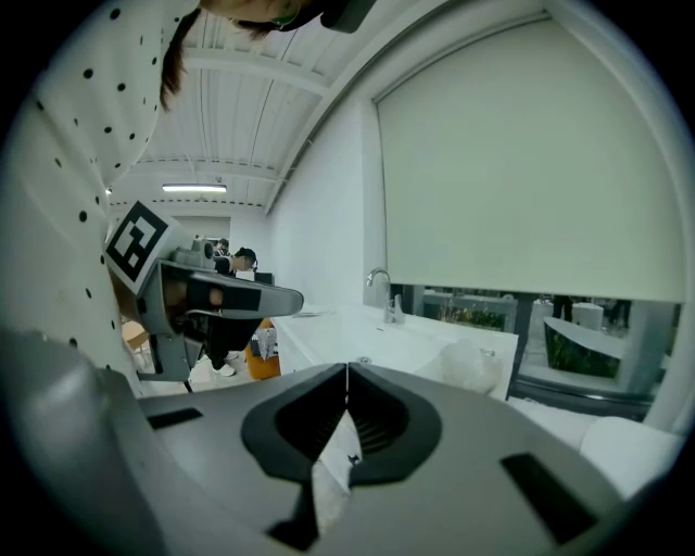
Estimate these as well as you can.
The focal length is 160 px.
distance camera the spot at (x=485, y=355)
The spot at (x=485, y=355) sits about 28.0 centimeters away.
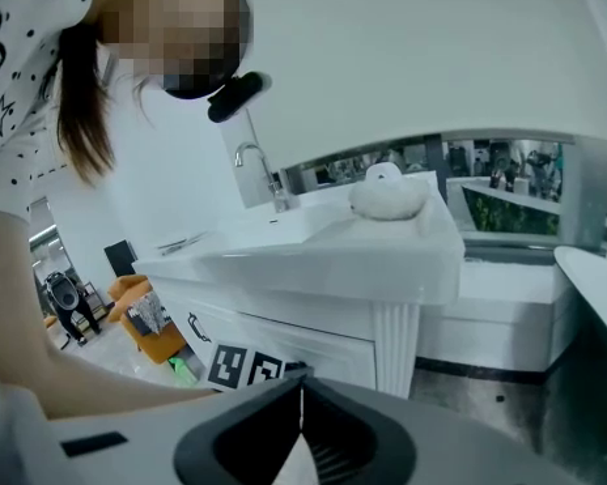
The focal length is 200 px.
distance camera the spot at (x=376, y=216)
The spot at (x=376, y=216) sits about 31.4 centimeters away.
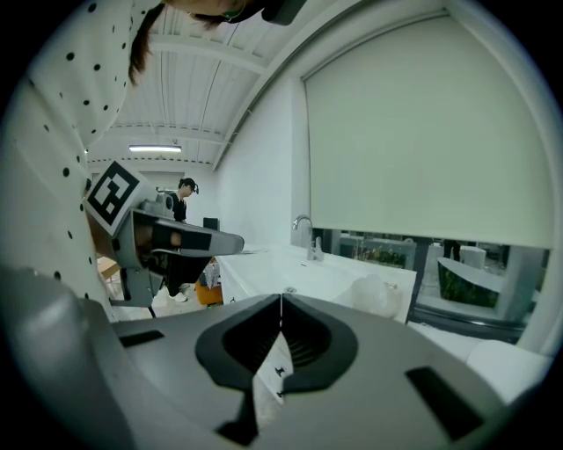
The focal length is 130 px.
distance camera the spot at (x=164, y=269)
The spot at (x=164, y=269) sits about 13.4 centimeters away.
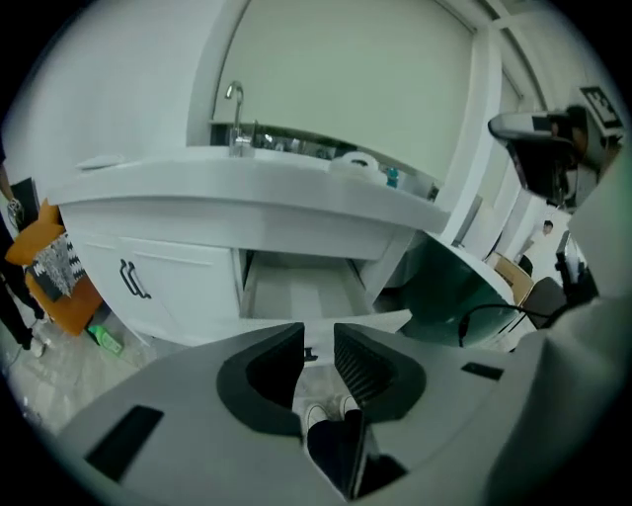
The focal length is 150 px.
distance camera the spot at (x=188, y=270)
The spot at (x=188, y=270) sits about 23.2 centimeters away.
